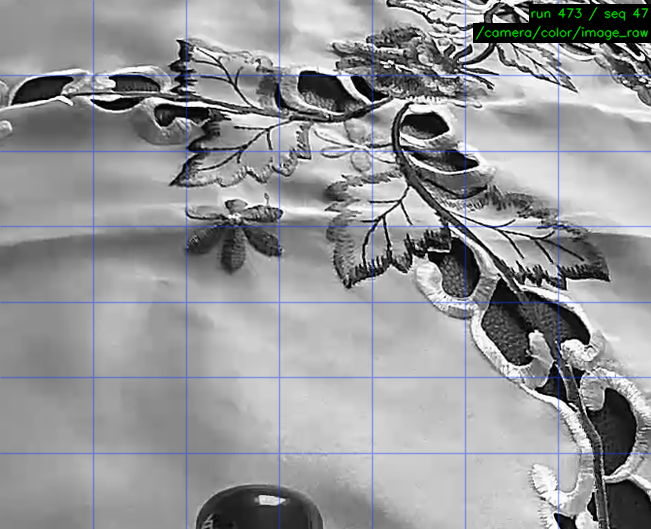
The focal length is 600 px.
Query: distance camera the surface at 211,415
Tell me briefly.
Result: The camera is separated from the surface at 211,415 by 0.138m.
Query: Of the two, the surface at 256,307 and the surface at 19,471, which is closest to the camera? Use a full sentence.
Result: For the surface at 256,307 versus the surface at 19,471, closer to the camera is the surface at 19,471.
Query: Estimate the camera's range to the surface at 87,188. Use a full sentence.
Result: The distance from the camera to the surface at 87,188 comes out to 0.183m.
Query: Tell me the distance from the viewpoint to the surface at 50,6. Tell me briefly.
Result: Measured from the camera, the surface at 50,6 is 0.268m away.
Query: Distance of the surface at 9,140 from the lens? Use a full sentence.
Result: The estimated depth of the surface at 9,140 from the camera is 0.196m.
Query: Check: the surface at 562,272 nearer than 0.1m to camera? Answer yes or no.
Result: No
